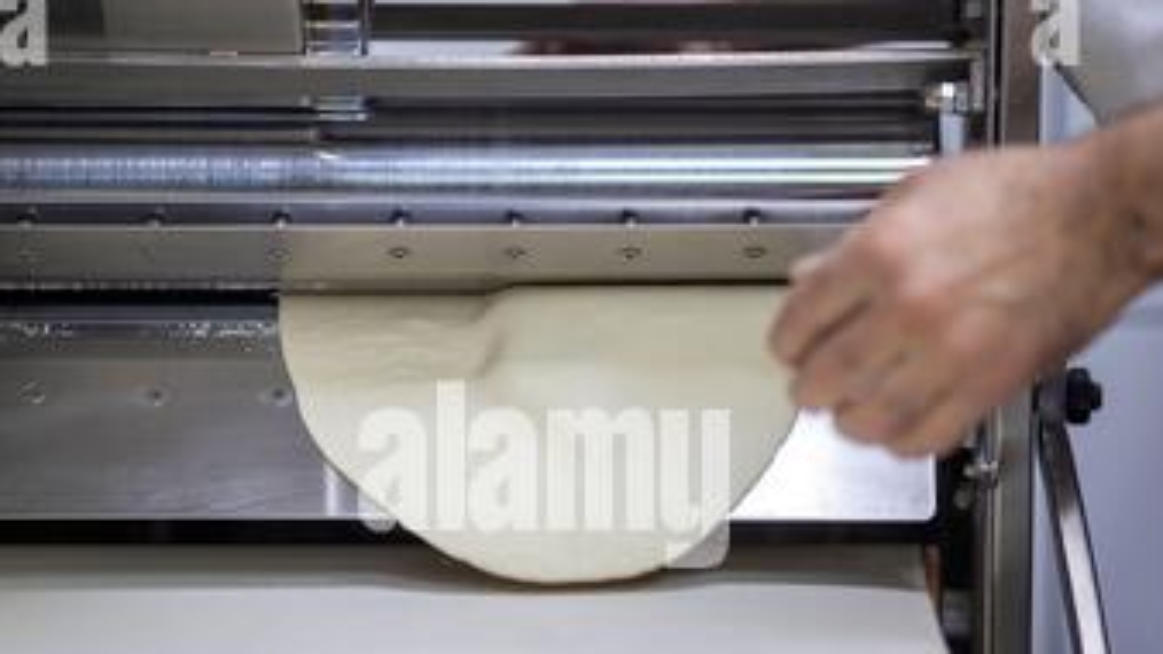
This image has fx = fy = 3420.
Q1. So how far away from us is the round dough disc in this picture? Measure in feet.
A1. Estimated at 4.9 feet.

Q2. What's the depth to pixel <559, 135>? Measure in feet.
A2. Pixel <559, 135> sits about 5.1 feet away.

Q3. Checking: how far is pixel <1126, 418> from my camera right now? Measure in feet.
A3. It's roughly 6.0 feet from the lens.

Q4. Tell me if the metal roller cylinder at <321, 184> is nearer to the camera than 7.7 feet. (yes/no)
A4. yes

